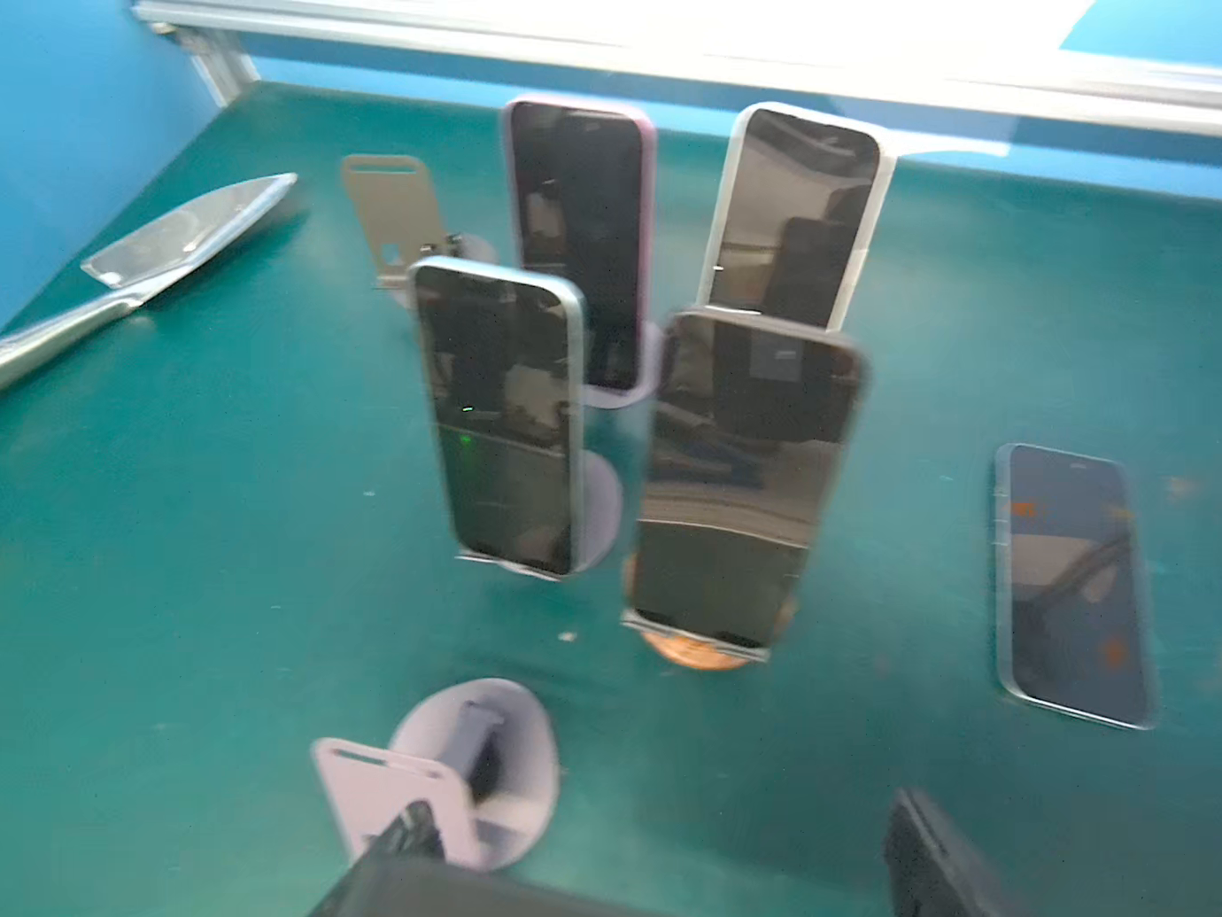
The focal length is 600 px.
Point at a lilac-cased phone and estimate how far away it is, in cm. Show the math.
Position in the image: (579, 240)
Endpoints: (519, 244), (650, 249)
Apparent size = √((650 − 519)² + (249 − 244)²) = 131 px
Physical size ≈ 7.0 cm
Distance = focal length × physical size ÷ apparent size = 600 × 7.0 ÷ 131 = 32.1 cm
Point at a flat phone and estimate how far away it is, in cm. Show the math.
Position in the image: (1076, 590)
Endpoints: (1072, 454), (1076, 715)
Apparent size = √((1076 − 1072)² + (715 − 454)²) = 261 px
Physical size ≈ 14.9 cm
Distance = focal length × physical size ÷ apparent size = 600 × 14.9 ÷ 261 = 34.3 cm
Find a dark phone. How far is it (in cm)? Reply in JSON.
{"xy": [745, 480], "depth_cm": 22.9}
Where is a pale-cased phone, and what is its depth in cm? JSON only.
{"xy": [800, 212], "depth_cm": 28.5}
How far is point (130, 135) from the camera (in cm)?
53.8
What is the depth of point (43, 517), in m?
0.372
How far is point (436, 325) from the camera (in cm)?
24.2
